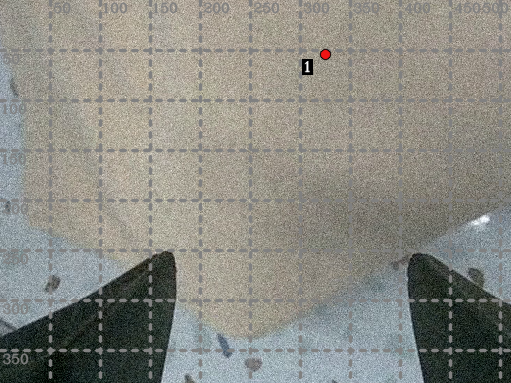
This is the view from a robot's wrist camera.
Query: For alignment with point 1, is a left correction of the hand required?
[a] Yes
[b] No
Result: b
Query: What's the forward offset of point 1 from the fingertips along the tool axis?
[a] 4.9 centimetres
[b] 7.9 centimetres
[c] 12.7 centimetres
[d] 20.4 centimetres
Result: b
